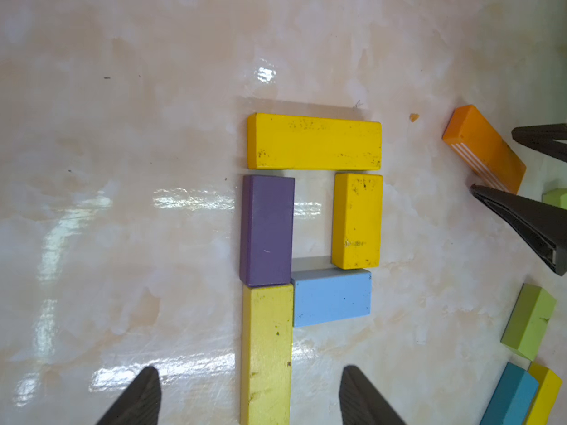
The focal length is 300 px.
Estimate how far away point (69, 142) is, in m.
0.152
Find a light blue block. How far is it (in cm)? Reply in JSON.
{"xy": [332, 291], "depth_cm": 19.7}
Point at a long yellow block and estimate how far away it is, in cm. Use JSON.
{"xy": [293, 142], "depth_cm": 17.9}
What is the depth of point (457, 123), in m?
0.236
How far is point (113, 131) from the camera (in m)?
0.158
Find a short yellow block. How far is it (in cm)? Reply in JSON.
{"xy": [356, 233], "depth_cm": 20.1}
